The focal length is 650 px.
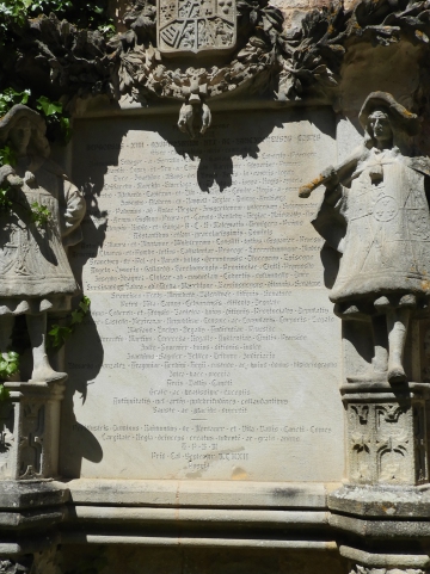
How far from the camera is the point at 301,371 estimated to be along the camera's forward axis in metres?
3.89

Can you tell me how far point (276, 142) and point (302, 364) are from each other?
1410 mm

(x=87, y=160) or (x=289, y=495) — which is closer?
(x=289, y=495)

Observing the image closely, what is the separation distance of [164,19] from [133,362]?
216cm

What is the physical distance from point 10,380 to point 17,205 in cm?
104

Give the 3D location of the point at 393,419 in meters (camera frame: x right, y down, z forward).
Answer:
(0.96, 0.72, 3.49)

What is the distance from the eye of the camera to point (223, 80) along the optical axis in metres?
4.10

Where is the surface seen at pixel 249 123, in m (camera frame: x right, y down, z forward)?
(0.22, -1.04, 4.22)

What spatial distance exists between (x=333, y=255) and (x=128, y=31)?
1981 millimetres

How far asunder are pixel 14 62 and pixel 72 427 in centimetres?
233

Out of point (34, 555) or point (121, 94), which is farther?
point (121, 94)

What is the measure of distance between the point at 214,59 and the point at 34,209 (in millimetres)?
1471

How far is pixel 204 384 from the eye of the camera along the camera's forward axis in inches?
155

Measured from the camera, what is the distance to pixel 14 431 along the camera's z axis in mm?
3647

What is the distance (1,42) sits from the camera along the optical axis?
421cm

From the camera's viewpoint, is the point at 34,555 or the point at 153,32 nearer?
the point at 34,555

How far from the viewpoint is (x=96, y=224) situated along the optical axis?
4.23 metres

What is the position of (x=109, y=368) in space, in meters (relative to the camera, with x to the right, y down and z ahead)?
(-0.66, 0.51, 4.05)

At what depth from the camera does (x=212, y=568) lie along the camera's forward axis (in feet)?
12.5

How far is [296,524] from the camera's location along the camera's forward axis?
359 centimetres

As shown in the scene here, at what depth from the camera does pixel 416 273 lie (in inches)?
138
